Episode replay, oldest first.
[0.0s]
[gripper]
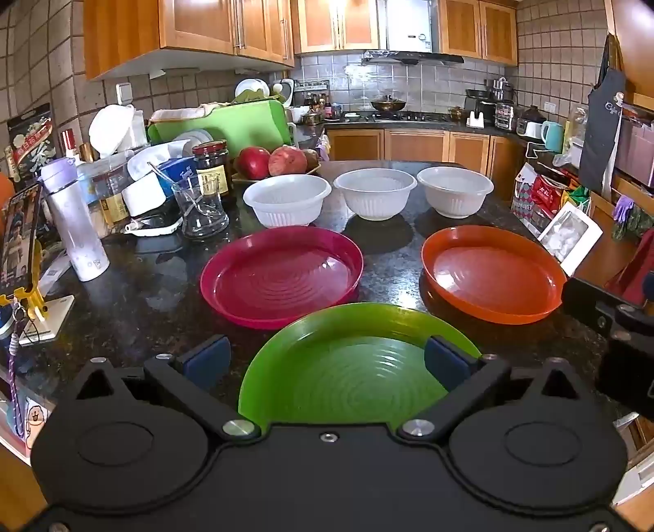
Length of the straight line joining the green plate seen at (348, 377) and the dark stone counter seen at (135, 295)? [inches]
11.0
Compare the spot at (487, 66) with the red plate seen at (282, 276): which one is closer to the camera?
red plate seen at (282, 276)
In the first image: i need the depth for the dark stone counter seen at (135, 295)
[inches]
12.7
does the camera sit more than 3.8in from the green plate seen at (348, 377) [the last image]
yes
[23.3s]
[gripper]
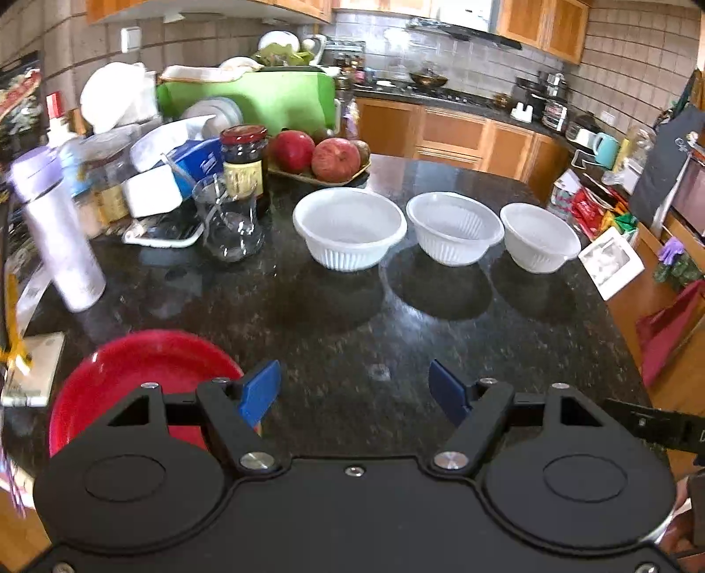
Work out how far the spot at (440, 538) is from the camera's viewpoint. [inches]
1.5
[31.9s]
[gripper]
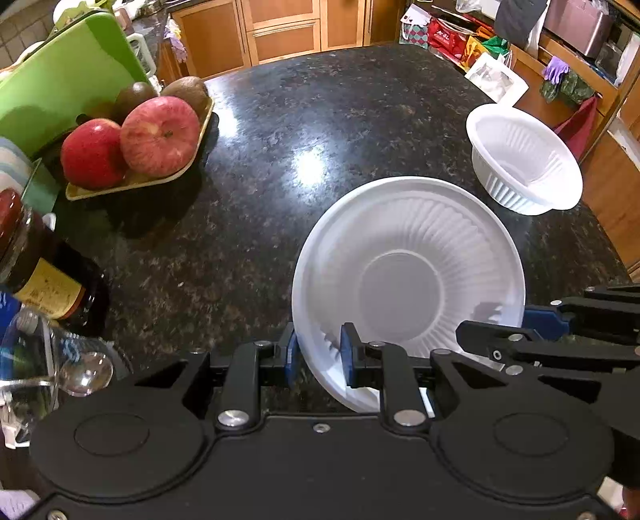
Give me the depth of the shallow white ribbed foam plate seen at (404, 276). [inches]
6.8
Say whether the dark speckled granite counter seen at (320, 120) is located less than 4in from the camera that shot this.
no
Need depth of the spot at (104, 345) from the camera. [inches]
5.8
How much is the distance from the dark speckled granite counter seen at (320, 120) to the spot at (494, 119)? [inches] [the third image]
6.2
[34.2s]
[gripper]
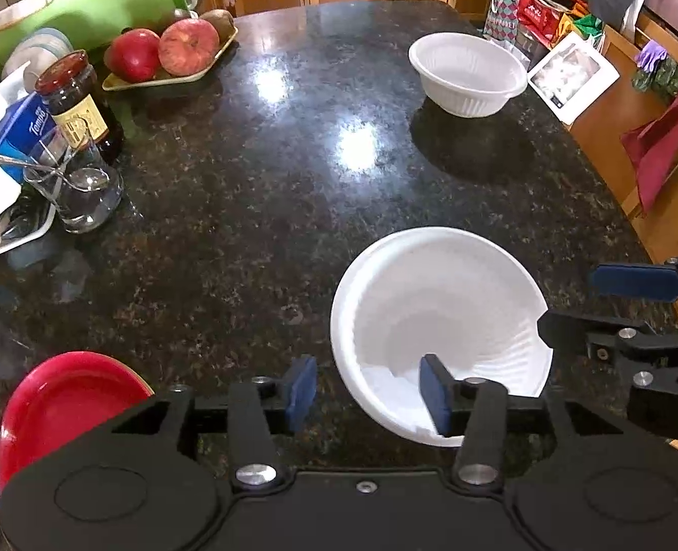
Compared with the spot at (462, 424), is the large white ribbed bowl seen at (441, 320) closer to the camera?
no
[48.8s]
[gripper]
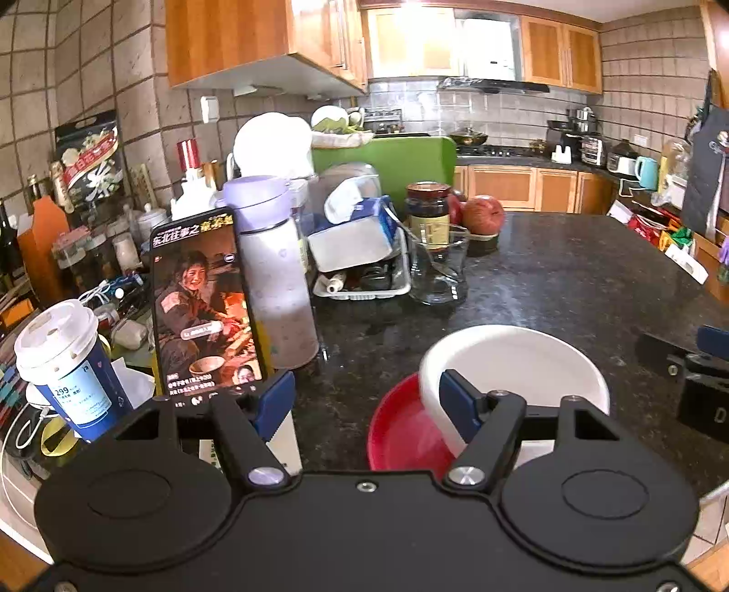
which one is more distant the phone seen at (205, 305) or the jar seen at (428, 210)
jar
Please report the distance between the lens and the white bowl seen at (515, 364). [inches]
7.1
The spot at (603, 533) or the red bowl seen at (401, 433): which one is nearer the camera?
spot at (603, 533)
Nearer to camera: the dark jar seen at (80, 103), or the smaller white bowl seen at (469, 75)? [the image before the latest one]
dark jar
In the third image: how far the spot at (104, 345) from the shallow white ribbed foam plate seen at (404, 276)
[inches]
7.6
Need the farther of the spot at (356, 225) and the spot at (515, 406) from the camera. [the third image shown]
spot at (356, 225)
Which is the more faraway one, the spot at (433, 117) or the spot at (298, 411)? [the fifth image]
spot at (433, 117)
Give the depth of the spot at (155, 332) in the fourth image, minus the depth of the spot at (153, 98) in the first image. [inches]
-29.6
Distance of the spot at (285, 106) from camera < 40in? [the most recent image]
no
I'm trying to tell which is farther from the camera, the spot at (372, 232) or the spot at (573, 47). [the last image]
spot at (573, 47)
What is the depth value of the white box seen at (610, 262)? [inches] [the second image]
47.6
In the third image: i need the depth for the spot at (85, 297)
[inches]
6.1
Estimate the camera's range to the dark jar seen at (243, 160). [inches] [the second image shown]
14.6
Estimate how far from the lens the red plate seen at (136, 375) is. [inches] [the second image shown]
9.2
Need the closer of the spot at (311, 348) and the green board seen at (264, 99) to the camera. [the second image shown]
spot at (311, 348)
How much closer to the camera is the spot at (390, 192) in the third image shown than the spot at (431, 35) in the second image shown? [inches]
77.4
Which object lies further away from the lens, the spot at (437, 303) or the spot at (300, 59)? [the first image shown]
spot at (300, 59)
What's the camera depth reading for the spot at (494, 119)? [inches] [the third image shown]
8.2
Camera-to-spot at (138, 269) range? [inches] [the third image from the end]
7.2
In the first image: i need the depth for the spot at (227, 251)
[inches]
14.1
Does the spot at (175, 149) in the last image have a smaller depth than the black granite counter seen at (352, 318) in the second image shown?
no
